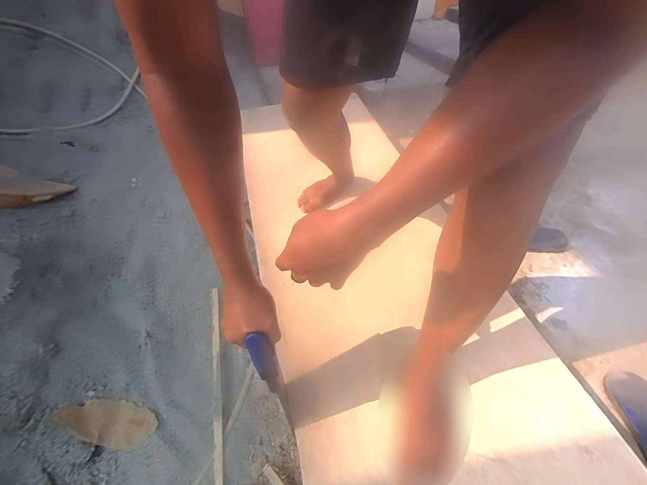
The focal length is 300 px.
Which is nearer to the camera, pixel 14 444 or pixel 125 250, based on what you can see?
pixel 14 444

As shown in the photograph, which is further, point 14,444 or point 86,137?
point 86,137

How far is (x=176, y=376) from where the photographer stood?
0.859m

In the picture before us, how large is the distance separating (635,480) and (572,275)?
53.1 cm

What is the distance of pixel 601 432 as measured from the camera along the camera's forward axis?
566 millimetres

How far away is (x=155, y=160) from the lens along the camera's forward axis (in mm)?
1438

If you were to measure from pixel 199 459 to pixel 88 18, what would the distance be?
1863 millimetres

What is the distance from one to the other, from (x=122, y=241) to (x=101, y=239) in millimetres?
59

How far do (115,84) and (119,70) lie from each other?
0.076 metres

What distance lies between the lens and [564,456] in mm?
541

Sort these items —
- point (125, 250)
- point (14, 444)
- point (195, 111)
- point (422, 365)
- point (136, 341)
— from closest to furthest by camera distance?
point (195, 111) → point (422, 365) → point (14, 444) → point (136, 341) → point (125, 250)

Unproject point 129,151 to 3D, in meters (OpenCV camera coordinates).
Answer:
(-0.962, -0.450, 1.478)

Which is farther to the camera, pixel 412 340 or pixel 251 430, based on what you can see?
pixel 251 430

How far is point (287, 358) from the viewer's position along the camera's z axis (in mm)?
660

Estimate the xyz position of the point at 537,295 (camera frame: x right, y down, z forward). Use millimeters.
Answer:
(609, 152, 849)

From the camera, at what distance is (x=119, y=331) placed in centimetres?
88.3

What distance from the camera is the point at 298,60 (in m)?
0.481

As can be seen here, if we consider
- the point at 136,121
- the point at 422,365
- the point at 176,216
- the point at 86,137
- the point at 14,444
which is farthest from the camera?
the point at 136,121

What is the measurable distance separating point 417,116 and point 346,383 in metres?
1.391

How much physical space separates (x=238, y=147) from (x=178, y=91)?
9.0 centimetres

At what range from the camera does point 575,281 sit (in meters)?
0.869

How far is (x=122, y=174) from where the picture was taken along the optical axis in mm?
1373

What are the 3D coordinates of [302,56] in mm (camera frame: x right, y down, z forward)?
(-33, -297, 476)
